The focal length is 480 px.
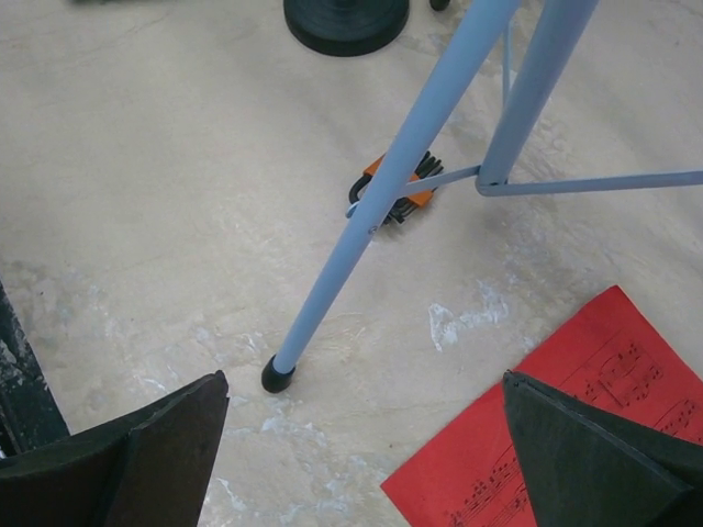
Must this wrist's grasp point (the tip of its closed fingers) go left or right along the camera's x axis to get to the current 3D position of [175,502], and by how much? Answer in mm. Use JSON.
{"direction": "left", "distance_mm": 43}

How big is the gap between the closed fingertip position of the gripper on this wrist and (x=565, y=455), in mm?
63

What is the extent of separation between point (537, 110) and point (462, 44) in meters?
0.10

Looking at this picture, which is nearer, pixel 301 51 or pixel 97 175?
pixel 97 175

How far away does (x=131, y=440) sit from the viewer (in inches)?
3.49

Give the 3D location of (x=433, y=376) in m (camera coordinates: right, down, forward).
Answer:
(0.055, 0.076, 0.317)

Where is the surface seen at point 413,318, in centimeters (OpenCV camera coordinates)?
(4.3, 3.9, 33.1)

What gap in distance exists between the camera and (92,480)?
0.248 ft

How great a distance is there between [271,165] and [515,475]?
11.01 inches

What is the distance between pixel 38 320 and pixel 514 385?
0.34 meters

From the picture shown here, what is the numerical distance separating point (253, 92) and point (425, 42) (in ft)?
0.50

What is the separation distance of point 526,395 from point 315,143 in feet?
0.98

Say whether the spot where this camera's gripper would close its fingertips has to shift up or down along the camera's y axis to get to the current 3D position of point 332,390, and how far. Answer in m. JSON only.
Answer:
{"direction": "down", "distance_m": 0.047}

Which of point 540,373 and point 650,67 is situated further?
point 650,67

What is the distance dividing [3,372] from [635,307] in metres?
0.44

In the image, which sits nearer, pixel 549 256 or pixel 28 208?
pixel 549 256

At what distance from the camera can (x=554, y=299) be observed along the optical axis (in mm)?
330

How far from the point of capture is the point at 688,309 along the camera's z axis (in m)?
0.32

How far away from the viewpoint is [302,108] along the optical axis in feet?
1.28

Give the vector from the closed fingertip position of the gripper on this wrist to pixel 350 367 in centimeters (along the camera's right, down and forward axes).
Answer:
(-0.4, 3.2, 17.6)

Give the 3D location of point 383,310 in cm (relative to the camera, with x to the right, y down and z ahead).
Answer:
(2.3, 3.3, 33.4)

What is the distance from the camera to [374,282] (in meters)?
0.34

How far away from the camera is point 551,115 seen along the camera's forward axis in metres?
0.38

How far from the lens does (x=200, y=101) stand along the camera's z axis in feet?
1.31

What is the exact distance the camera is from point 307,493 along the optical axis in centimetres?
29.8

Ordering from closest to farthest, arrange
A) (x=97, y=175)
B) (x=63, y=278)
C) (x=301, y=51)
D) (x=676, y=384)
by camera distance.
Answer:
1. (x=676, y=384)
2. (x=63, y=278)
3. (x=97, y=175)
4. (x=301, y=51)

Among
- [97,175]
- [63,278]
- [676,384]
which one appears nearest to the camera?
[676,384]
